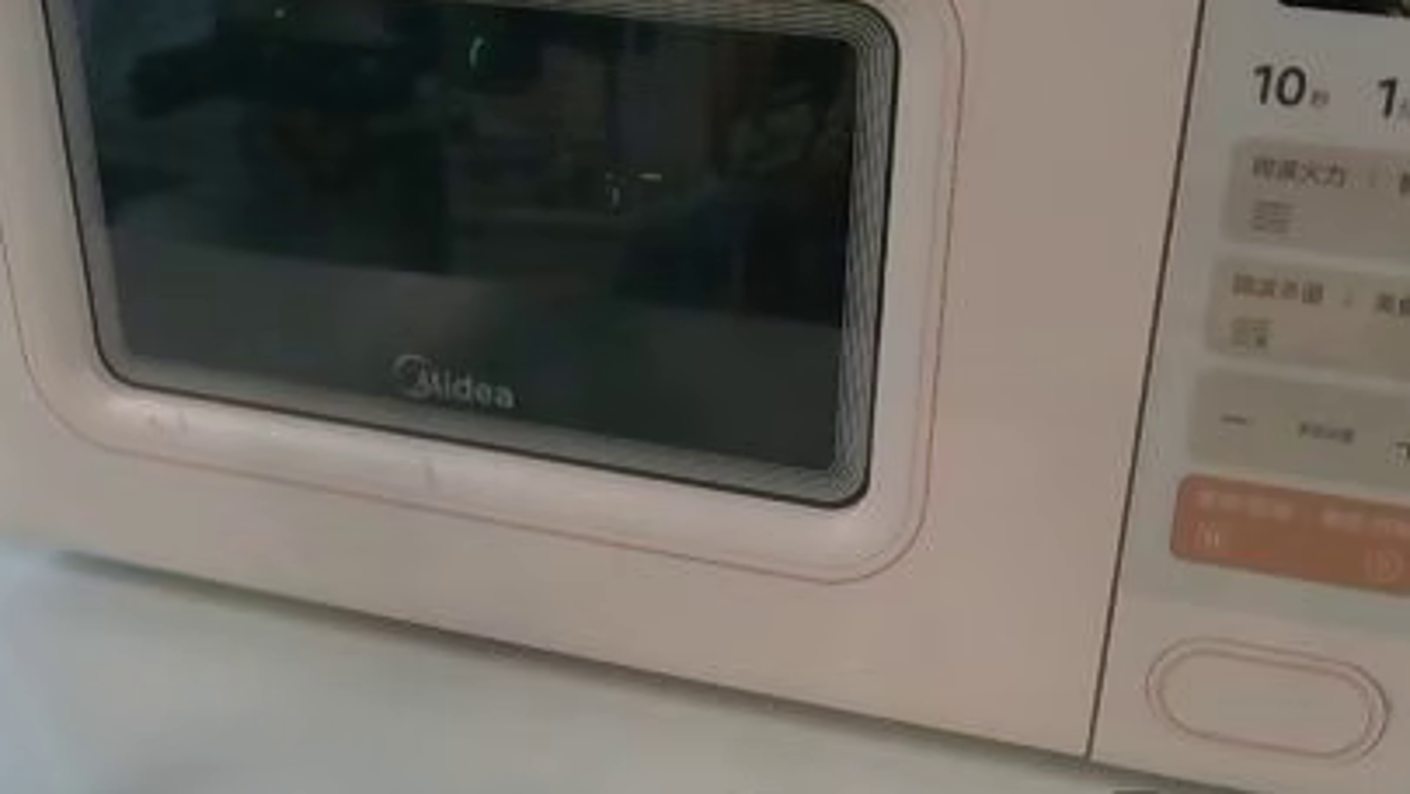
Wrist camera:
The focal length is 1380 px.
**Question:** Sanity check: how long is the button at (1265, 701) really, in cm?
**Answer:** About 5.8 cm, I think.

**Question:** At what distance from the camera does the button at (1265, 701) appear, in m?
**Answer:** Its depth is about 0.337 m.

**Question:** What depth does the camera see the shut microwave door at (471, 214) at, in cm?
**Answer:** It's about 35.1 cm away.

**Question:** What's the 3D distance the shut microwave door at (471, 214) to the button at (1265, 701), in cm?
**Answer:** The distance is about 23.4 cm.

